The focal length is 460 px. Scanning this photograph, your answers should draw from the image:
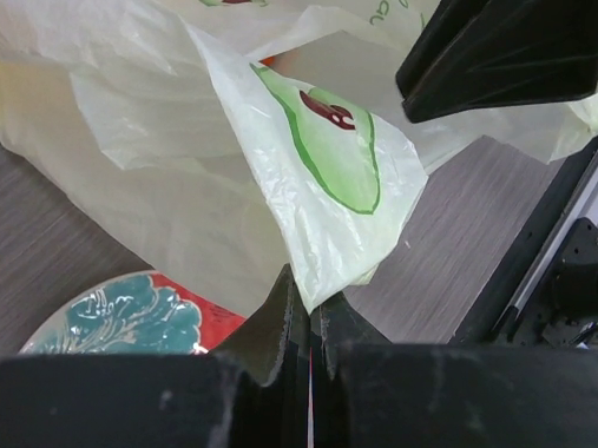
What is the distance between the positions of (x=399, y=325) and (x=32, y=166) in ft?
1.138

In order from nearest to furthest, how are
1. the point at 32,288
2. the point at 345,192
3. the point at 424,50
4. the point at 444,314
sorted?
the point at 345,192
the point at 424,50
the point at 32,288
the point at 444,314

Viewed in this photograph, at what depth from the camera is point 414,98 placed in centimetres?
20.9

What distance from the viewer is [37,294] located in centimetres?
35.4

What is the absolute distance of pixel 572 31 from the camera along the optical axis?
0.166 m

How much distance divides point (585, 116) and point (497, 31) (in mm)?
112

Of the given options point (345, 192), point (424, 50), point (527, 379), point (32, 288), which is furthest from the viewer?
point (32, 288)

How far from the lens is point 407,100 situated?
0.213 m

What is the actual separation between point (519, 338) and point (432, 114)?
35.5 cm

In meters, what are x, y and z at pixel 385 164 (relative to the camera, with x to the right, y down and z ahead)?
(0.025, -0.017, 0.133)

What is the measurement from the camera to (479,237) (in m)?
0.498

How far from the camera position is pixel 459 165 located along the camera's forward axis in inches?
19.97

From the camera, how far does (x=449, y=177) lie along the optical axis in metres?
0.500

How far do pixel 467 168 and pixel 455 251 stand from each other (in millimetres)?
99

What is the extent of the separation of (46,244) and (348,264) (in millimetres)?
322

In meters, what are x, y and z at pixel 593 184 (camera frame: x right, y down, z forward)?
(0.377, -0.050, 0.571)

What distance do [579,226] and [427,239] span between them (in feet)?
0.694

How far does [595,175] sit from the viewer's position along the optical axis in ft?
1.889

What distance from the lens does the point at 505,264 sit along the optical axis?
506mm

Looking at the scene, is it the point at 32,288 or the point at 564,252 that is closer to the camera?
the point at 32,288

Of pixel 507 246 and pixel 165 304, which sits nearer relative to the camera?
pixel 165 304

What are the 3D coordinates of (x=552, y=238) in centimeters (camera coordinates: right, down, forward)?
(30.0, 1.7, 53.3)

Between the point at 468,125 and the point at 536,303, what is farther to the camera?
the point at 536,303
